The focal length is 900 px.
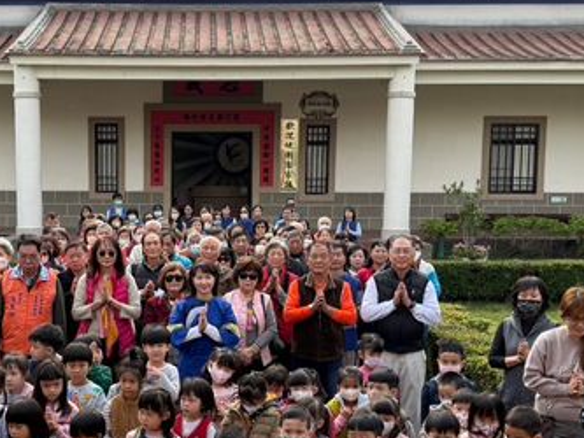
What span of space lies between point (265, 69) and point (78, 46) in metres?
3.73

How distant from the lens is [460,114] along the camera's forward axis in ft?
67.7

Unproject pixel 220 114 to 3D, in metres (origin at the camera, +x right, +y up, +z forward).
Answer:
(-1.62, 2.33, 20.26)

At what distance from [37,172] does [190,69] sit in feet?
11.9

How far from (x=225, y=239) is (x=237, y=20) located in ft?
33.8

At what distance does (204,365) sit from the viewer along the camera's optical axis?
678cm

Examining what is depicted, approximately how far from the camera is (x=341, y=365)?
24.5 feet

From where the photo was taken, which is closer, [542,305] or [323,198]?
[542,305]

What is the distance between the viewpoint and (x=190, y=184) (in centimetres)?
2074

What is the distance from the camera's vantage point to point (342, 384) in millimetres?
6270

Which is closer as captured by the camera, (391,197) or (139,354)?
(139,354)

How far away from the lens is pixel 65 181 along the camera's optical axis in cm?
2001

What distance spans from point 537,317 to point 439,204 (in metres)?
14.2

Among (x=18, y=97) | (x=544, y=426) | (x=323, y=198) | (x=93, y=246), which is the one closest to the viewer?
(x=544, y=426)

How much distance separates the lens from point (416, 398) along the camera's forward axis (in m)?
7.26

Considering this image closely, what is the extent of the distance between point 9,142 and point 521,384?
52.1 ft

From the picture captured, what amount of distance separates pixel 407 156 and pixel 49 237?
405 inches

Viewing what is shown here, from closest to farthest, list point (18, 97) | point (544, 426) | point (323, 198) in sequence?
point (544, 426) < point (18, 97) < point (323, 198)

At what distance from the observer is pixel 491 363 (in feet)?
21.4

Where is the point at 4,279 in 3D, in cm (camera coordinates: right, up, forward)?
(-227, -47, 691)

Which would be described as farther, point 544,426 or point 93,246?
point 93,246

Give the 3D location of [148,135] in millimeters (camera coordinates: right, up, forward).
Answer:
(-3232, 1871, 20134)

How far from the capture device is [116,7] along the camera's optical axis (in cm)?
2064
